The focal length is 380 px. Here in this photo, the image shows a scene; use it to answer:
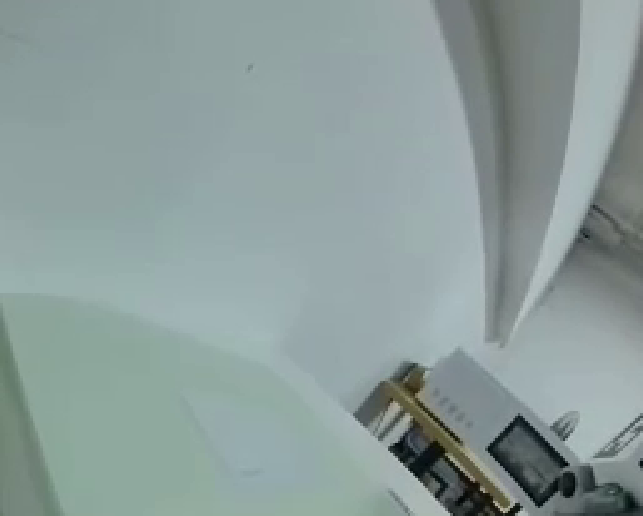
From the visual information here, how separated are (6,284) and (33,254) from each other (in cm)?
3.6

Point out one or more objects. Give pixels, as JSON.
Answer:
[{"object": "folder", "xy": [178, 462]}]

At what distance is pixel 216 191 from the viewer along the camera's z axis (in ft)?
1.31

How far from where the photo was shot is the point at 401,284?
1.00 m

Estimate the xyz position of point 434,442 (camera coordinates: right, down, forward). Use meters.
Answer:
(0.493, 0.693, 1.485)

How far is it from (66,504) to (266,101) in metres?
0.40

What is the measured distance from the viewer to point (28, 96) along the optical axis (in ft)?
0.70

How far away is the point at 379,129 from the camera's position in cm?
58.7

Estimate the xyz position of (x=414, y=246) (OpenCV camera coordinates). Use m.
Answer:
(0.208, -0.028, 0.933)

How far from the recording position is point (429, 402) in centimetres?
139.8

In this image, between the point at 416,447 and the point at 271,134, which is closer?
the point at 271,134

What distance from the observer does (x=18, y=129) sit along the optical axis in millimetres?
214

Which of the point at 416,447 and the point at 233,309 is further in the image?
the point at 416,447

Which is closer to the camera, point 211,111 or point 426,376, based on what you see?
point 211,111

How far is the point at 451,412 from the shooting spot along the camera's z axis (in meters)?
1.35

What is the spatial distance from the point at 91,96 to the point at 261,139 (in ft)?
0.63

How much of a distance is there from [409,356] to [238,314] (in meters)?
1.17

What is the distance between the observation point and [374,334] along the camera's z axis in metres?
1.05
